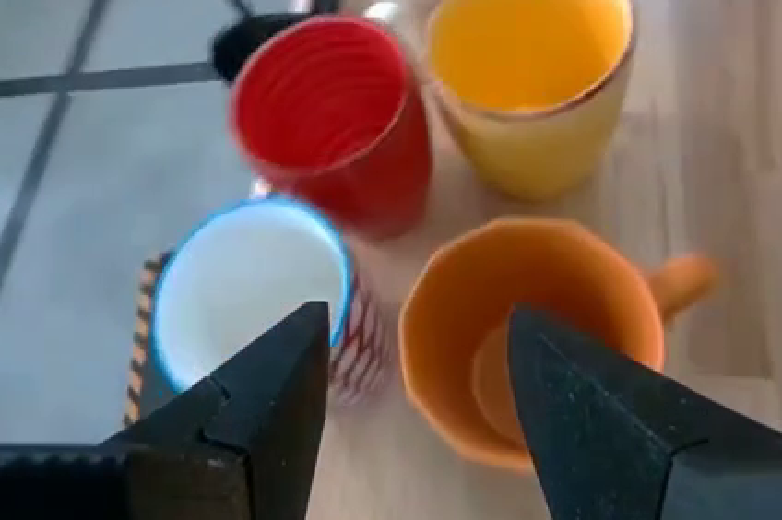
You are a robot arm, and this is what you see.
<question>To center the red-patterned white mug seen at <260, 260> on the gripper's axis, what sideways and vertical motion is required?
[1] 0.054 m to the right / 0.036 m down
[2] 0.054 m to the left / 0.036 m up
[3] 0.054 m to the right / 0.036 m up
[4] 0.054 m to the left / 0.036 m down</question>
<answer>[4]</answer>
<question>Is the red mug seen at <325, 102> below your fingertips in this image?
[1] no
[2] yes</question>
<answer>[1]</answer>
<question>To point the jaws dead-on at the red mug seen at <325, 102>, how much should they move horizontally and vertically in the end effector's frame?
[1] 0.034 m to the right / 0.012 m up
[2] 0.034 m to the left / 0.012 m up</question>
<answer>[2]</answer>
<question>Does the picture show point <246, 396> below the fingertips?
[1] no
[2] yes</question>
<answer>[2]</answer>
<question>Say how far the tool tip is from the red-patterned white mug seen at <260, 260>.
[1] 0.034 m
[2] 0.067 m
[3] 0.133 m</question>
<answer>[3]</answer>
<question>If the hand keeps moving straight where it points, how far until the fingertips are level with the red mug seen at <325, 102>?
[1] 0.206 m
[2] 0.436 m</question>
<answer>[1]</answer>
